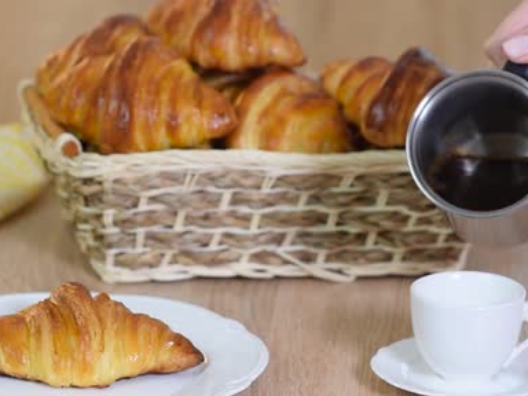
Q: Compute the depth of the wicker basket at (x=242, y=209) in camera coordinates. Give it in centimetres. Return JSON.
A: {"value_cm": 129.6}
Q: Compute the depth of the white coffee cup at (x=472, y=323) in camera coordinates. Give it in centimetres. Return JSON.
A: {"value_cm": 107.7}
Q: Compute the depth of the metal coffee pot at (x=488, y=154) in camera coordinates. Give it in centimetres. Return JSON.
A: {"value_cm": 119.2}
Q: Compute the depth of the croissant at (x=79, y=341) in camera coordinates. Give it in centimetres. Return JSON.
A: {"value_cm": 109.3}
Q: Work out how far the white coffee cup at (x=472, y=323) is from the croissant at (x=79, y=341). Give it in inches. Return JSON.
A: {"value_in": 8.7}
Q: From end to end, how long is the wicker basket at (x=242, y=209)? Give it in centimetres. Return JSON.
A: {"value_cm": 27.7}
